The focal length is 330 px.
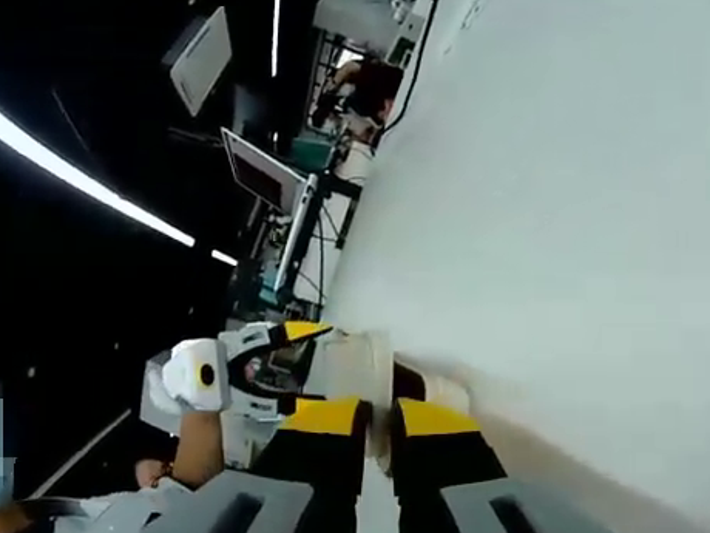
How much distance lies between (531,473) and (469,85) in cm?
30.1

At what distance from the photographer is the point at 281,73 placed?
192.19 inches

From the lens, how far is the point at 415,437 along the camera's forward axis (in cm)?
8.4

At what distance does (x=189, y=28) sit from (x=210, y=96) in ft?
4.18

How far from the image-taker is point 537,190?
126 millimetres

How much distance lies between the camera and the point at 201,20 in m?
2.19

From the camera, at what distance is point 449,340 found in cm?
16.2

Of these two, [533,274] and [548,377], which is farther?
[533,274]

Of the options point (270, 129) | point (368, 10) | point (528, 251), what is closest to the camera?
point (528, 251)

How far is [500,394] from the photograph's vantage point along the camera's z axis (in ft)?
0.36

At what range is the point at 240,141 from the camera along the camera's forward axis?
2.188 ft

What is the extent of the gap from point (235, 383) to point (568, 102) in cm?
38.1

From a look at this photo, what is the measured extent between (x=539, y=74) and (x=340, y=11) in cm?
579.1

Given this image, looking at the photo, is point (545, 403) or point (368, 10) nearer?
point (545, 403)

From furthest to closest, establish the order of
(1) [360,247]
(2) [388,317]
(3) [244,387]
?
(1) [360,247], (3) [244,387], (2) [388,317]

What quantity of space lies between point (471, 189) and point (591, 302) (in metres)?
0.13

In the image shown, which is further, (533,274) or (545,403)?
(533,274)

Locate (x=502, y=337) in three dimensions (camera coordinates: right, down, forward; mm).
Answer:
(60, 30, 122)

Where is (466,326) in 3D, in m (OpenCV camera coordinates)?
(0.054, 0.030, 0.151)

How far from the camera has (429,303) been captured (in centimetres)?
20.2

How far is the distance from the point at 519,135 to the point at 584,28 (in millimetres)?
77

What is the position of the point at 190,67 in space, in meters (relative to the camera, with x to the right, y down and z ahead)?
(-1.613, -1.856, 2.389)

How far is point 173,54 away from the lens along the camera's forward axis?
2168 mm
